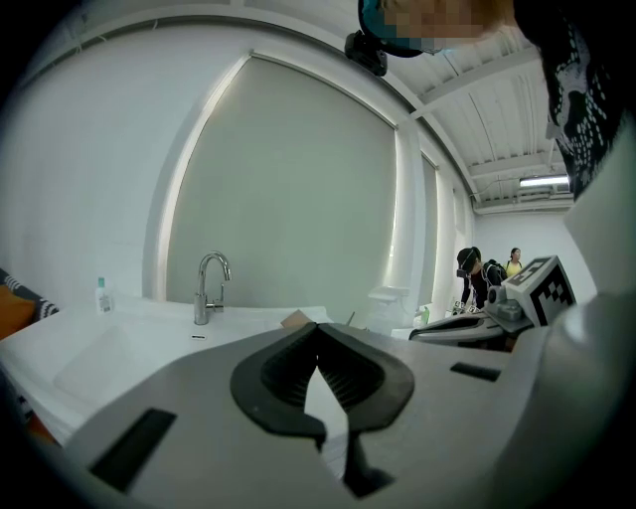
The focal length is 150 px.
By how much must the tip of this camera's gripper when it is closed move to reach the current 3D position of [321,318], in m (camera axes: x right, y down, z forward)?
(0.019, 0.243, 0.513)

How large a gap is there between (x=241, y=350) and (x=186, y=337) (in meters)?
0.52

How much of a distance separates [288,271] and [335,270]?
30.7 centimetres

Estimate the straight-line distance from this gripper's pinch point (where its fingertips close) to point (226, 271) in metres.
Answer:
0.38

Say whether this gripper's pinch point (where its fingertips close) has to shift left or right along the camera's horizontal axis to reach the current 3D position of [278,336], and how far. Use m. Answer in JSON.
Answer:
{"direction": "left", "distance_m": 0.030}

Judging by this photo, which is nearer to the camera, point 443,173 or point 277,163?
point 277,163

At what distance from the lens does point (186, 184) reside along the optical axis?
1.817ft

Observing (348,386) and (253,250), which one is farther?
(253,250)

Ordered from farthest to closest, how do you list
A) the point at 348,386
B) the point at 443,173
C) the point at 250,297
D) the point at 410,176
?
the point at 443,173, the point at 410,176, the point at 250,297, the point at 348,386

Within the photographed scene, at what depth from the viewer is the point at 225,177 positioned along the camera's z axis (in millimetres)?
637

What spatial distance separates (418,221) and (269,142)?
1265 millimetres

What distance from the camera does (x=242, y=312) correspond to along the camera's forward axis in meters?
0.53

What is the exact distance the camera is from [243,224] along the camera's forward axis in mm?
693

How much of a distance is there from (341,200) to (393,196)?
23.72 inches

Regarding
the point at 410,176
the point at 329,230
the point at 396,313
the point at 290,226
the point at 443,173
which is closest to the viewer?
the point at 396,313

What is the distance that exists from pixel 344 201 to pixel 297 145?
46.3 cm

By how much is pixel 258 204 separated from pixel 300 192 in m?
0.25

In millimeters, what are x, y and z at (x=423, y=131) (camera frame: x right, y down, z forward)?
(1285, -1421, 1250)

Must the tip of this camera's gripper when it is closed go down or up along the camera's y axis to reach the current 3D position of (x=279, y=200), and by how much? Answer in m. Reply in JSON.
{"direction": "up", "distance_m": 0.328}

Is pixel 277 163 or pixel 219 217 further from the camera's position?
pixel 277 163

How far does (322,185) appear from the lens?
882mm

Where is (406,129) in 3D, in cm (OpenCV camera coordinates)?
(96.2, -128.0, 116.3)

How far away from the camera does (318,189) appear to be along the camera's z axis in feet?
2.86

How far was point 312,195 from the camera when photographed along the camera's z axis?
85.5 centimetres

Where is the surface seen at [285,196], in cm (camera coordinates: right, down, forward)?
(-16.2, -30.2, 78.3)

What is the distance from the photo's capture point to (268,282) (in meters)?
0.76

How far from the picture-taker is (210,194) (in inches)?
24.08
